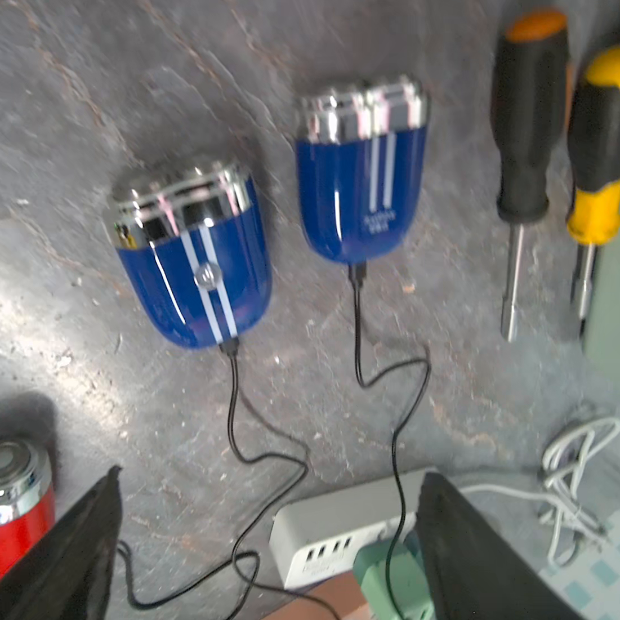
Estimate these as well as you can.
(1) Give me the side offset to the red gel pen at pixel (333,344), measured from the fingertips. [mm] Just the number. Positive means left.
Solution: red gel pen not visible
(2) From the wrist camera view, how far is the round button from the fingertips in mm? Just the number.
Solution: 75
